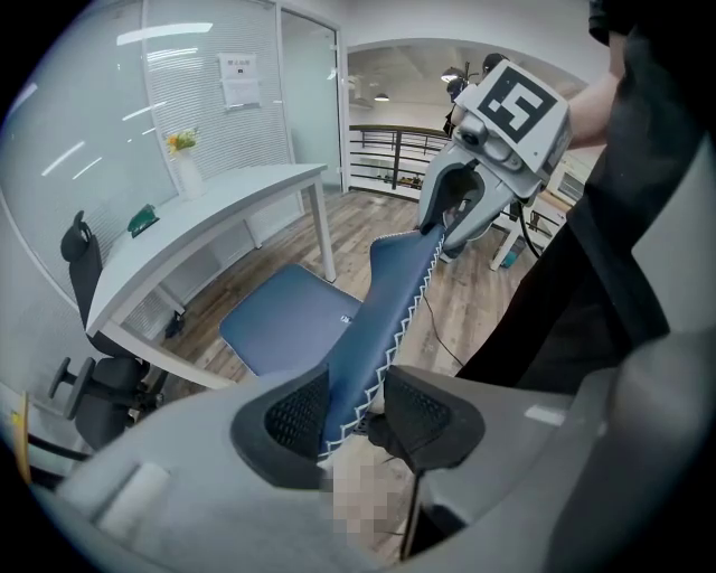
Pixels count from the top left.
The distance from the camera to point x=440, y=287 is 114 cm.
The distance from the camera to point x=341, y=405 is 8 cm.
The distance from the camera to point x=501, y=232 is 170 cm.
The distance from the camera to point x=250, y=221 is 135 cm.
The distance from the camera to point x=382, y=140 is 195 cm.
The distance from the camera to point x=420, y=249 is 17 cm.
